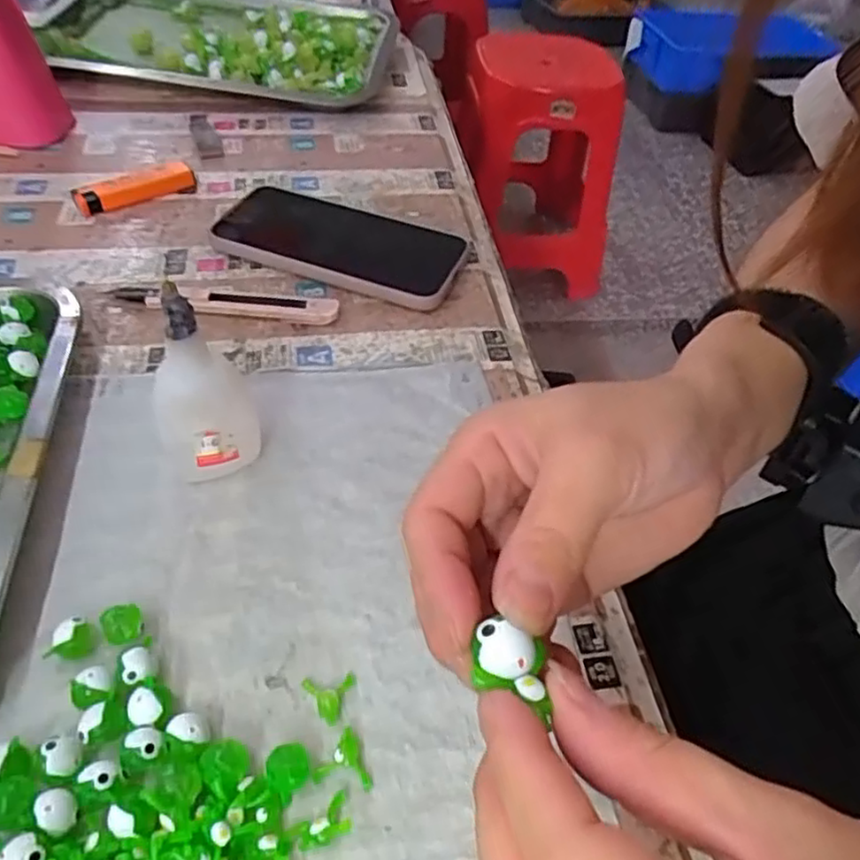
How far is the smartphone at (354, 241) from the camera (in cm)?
45.3
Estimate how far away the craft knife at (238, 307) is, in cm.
40.4
